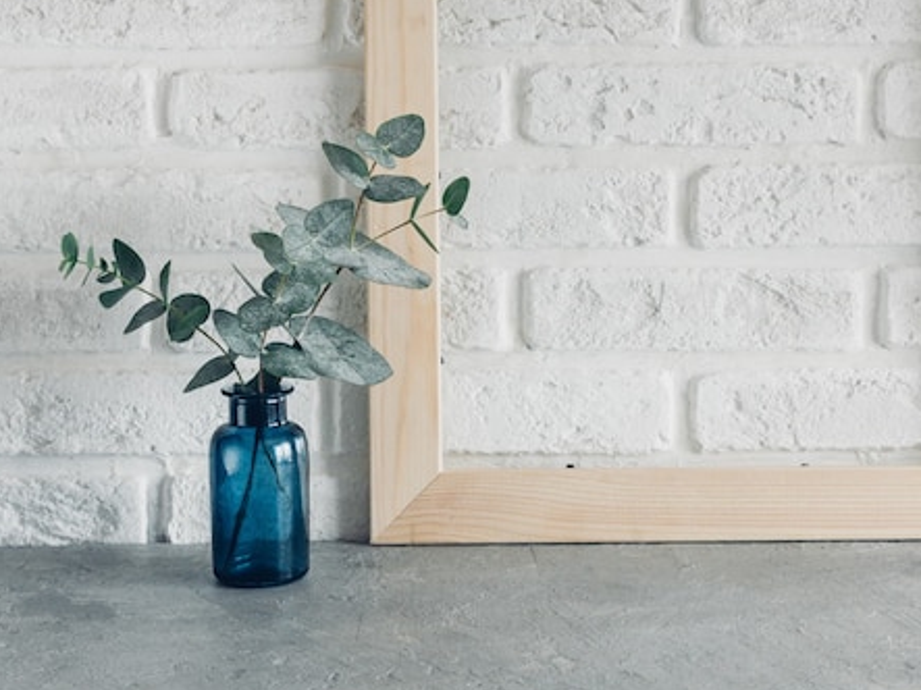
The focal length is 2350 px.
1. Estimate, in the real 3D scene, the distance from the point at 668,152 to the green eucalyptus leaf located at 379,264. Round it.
0.2 m
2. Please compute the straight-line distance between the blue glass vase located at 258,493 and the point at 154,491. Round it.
0.1 m
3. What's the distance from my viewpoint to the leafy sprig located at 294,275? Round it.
1.3 m
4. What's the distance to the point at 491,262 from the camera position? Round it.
1.4 m
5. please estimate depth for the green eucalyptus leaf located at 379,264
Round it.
1.3 m
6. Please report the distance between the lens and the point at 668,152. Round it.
1.4 m
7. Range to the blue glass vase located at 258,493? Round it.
1.3 m
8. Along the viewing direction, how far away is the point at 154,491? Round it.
1.4 m
